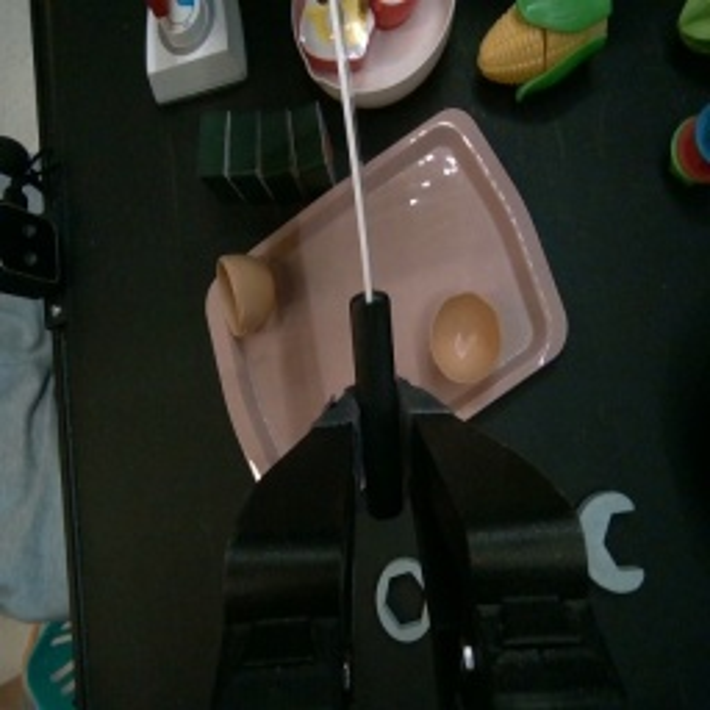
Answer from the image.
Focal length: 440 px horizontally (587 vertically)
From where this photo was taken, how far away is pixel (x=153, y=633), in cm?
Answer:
About 30.2 cm from the camera.
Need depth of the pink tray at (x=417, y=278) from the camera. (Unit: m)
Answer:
Somewhere near 0.303 m.
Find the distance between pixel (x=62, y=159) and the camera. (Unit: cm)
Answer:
Around 38.6 cm.
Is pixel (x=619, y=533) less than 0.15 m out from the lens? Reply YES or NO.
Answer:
NO.
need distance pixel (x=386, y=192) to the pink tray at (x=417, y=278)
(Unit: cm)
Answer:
About 5.5 cm apart.
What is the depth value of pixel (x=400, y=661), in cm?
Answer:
About 26.9 cm from the camera.
